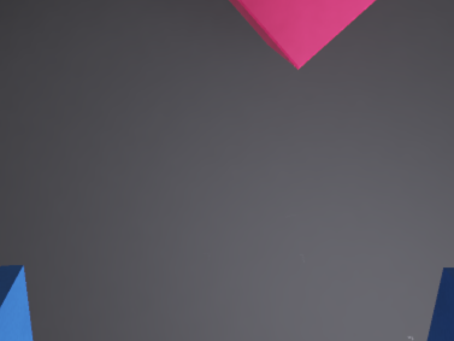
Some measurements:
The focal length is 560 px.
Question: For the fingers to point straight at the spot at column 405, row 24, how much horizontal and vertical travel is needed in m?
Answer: Right by 0.059 m; up by 0.039 m

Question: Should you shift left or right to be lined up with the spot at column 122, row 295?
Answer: Left

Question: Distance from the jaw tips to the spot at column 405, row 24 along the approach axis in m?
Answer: 0.087 m

